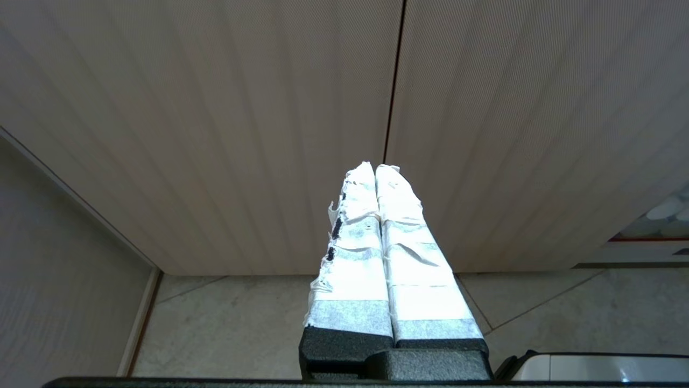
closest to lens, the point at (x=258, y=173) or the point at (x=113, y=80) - The point at (x=113, y=80).
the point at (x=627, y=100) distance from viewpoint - 36cm.
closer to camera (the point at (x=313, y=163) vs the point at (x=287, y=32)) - The point at (x=287, y=32).
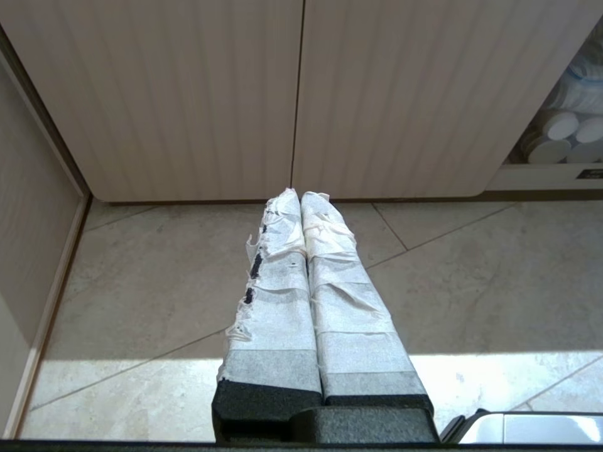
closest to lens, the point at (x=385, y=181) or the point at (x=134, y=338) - The point at (x=134, y=338).
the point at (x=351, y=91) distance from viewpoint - 69cm.
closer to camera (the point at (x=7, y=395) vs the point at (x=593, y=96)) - The point at (x=7, y=395).
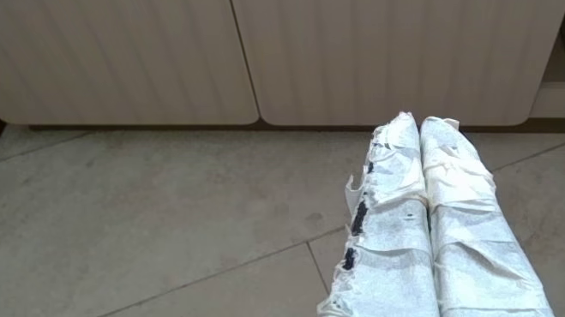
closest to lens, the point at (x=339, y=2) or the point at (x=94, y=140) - The point at (x=339, y=2).
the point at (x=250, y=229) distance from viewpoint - 87cm.
